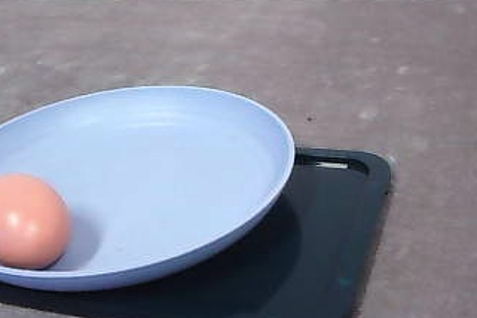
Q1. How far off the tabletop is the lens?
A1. 8.3 in.

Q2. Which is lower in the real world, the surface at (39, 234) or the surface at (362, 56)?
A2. The surface at (362, 56).

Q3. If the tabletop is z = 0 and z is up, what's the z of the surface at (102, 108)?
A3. 1.1 in.

